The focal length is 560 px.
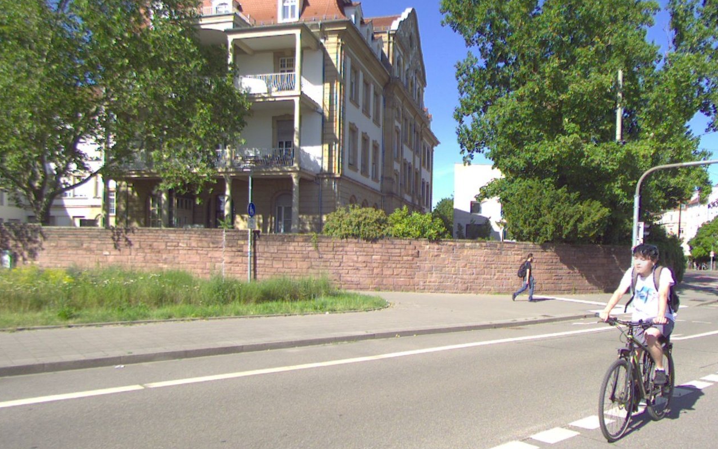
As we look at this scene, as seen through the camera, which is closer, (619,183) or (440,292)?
(440,292)

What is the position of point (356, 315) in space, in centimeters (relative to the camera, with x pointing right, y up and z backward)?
(-5, -218, -1377)

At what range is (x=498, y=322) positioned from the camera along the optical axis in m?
14.1

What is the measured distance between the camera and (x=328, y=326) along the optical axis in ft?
39.2

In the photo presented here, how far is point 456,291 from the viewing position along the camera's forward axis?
23.9 m

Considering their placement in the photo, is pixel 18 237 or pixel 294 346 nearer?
pixel 294 346

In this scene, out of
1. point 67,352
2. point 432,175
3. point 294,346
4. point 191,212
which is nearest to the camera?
point 67,352

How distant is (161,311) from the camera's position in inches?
477

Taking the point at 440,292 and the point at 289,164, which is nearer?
the point at 440,292

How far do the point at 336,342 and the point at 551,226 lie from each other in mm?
16617

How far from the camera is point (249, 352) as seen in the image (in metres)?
9.47

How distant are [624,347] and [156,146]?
82.5ft

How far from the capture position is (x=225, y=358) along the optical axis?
876cm

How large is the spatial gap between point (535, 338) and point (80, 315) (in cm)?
921

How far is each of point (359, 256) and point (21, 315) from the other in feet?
46.6

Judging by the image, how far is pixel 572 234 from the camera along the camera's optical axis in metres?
25.1

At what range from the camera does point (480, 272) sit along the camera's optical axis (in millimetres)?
24202

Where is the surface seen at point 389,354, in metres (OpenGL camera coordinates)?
(0.51, -2.09, -9.23)

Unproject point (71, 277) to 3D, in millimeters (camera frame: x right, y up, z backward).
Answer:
(-6699, -1217, -13276)

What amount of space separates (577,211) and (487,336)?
14735 mm

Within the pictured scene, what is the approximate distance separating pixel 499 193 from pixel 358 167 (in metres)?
13.5

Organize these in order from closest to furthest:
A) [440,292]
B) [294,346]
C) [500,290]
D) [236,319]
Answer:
1. [294,346]
2. [236,319]
3. [440,292]
4. [500,290]

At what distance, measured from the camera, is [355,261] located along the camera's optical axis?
76.6 ft
